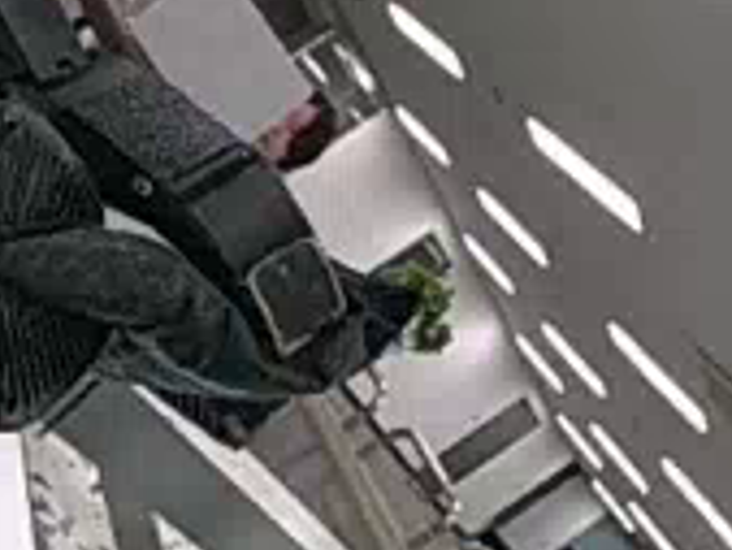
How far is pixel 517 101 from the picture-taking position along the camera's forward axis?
6.174 metres

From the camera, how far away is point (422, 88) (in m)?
7.302

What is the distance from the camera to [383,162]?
7922mm

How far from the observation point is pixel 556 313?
295.35 inches

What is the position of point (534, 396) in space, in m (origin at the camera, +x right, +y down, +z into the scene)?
(1.480, 1.059, 8.219)

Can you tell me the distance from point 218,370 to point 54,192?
0.051m

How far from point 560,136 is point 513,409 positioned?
3.048 meters

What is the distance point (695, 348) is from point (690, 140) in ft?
6.799

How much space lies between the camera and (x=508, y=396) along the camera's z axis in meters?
8.116

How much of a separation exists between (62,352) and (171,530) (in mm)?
3356

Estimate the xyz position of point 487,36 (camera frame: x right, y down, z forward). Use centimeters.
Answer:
(78.3, -153.9, 601.2)

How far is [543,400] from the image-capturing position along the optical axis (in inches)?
323.77

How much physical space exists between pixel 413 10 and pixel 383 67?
0.869 m

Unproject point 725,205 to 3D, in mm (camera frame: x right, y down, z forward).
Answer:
(1740, -337, 4488)

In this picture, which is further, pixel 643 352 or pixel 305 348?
pixel 643 352

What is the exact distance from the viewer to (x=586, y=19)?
4.558 metres

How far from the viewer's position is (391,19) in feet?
23.456

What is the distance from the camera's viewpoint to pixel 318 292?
21.5cm

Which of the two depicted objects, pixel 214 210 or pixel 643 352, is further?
pixel 643 352

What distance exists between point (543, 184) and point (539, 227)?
893 mm
